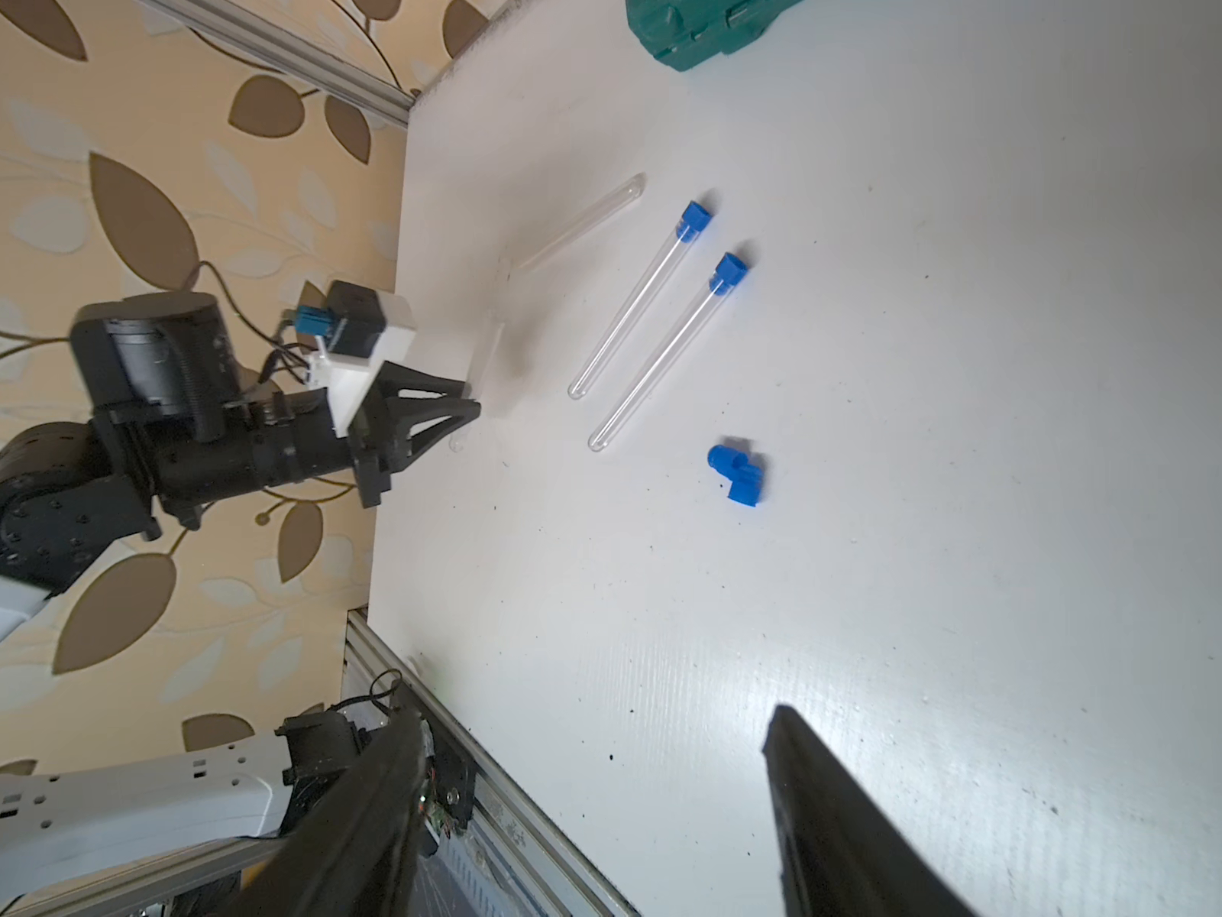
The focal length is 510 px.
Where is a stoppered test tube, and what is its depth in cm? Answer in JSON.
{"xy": [696, 218], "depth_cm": 32.4}
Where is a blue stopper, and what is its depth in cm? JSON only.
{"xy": [732, 269], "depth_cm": 29.8}
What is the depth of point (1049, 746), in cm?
19.4
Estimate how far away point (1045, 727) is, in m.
0.20
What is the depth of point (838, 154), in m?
0.27
